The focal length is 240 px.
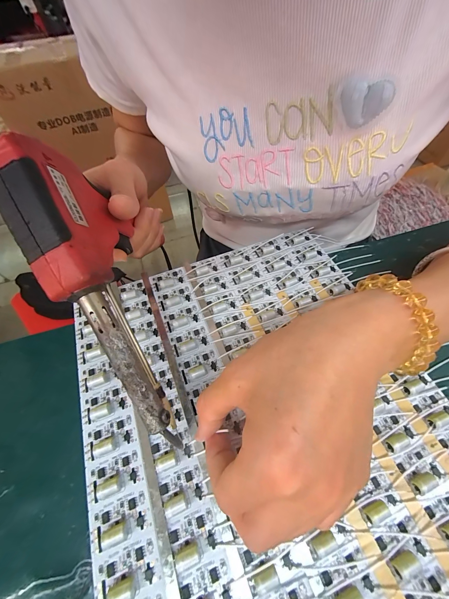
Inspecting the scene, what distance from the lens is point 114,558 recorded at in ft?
0.426

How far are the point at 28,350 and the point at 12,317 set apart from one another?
128.4cm

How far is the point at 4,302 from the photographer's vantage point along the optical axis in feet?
3.752

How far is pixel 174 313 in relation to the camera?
8.24 inches

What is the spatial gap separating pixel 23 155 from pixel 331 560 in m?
0.261

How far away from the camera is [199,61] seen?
165 millimetres

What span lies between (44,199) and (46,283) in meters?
0.040

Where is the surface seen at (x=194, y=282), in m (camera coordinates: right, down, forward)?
(-0.028, -0.017, 0.226)

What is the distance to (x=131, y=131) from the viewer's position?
323 mm

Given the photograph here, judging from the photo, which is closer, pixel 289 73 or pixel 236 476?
pixel 236 476

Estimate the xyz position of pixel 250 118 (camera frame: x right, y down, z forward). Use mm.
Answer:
(19, -137, 179)

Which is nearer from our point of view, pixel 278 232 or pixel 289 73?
pixel 289 73

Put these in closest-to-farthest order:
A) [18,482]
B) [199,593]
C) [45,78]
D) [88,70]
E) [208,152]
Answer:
[199,593] → [18,482] → [208,152] → [88,70] → [45,78]

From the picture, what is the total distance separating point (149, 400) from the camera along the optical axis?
0.428 ft

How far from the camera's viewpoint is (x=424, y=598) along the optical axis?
0.396 feet

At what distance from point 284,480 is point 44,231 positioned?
14.8cm

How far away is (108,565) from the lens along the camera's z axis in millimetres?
128

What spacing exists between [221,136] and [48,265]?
162 millimetres

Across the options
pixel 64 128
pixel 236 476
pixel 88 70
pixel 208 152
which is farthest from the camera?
pixel 64 128

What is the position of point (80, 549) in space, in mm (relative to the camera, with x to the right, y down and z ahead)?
(-81, 142, 134)

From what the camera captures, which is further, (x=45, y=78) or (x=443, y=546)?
(x=45, y=78)

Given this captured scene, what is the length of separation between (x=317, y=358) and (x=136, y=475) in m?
0.136

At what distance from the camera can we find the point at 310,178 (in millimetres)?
192
